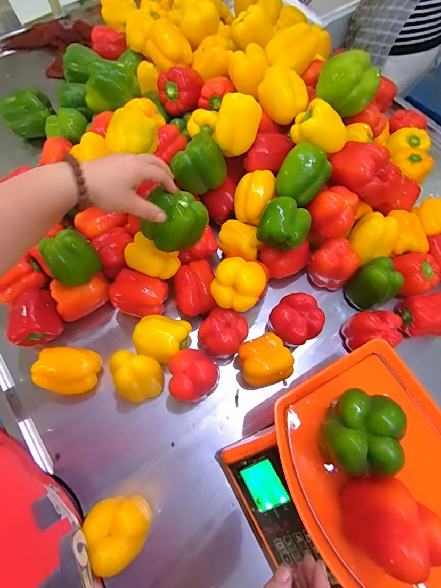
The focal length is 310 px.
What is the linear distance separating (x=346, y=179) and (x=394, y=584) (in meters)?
0.540

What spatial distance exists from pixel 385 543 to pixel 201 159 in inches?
21.44

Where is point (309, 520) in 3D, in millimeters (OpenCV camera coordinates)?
(105, 267, 361)

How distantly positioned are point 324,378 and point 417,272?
11.14 inches

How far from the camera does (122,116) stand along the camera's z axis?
1.644ft

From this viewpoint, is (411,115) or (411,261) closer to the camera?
(411,261)

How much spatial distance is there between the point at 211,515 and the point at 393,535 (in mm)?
436

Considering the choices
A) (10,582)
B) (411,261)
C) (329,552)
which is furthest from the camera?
(411,261)

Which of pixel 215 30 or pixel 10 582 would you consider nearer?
pixel 10 582

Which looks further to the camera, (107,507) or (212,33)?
(212,33)

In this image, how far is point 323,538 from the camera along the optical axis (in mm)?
356

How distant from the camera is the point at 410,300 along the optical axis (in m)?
0.547

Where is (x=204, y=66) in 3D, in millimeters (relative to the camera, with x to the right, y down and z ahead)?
(-36, -511, 685)

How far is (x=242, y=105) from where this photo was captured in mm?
502

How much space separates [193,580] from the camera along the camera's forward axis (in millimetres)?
578

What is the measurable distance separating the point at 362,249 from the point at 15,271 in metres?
0.617

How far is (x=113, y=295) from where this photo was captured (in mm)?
523

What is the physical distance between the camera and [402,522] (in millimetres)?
290

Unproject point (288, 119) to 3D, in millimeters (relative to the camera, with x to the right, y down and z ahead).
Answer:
(124, -319, 558)

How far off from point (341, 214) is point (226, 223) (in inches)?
7.88

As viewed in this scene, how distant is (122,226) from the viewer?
57.7cm

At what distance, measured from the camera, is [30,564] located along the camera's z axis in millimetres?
204

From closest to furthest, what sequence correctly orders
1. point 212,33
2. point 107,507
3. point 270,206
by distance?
point 107,507 < point 270,206 < point 212,33
